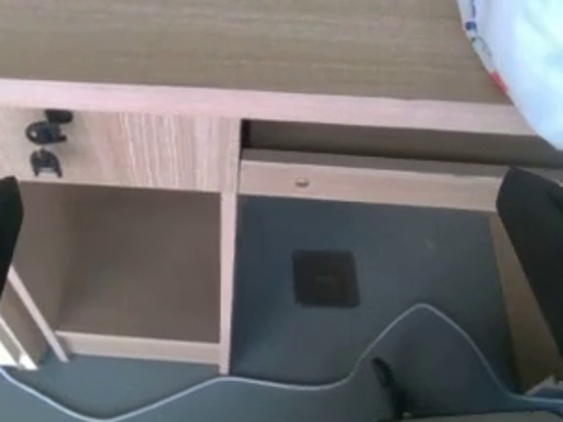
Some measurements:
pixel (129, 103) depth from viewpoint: 0.438 m
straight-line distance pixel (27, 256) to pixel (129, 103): 0.425 m
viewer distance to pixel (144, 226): 1.025 m
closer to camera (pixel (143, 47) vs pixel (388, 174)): pixel (143, 47)
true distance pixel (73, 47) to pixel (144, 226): 0.607 m
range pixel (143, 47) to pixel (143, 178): 0.134 m
